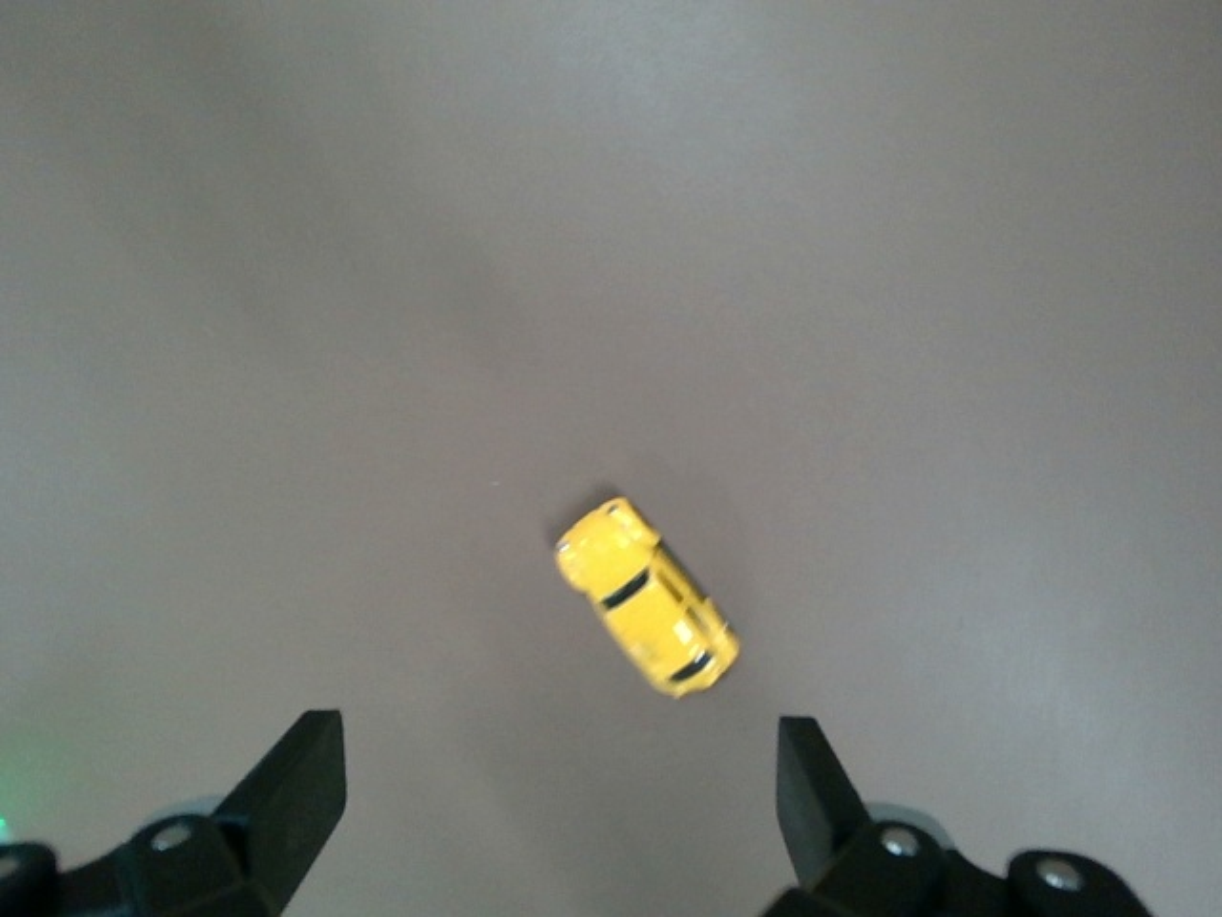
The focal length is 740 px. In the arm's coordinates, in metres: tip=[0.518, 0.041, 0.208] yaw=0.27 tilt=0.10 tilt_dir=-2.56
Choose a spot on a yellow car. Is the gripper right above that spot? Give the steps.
Yellow car: at (613, 558)
Where the gripper would land: (626, 527)
Gap right in the picture ≈ -0.006 m
Gap up in the picture ≈ -0.014 m
Picture right, in the arm's axes = (cos(yaw), sin(yaw)) = (cos(0.27), sin(0.27)) = (0.964, 0.267)
Picture up, in the arm's axes = (-sin(yaw), cos(yaw)) = (-0.267, 0.964)
Move = gap right · picture right + gap up · picture up = -0.006 · (0.964, 0.267) + (-0.014) · (-0.267, 0.964) = (-0.002, -0.015) m
Goal = tip + move = (0.518, 0.041) + (-0.002, -0.015) = (0.516, 0.026) m
Length of the move = √((-0.002)² + (-0.015)²) = 0.015 m
Lined up (within 0.02 m)? 0.015 < 0.02, so yes
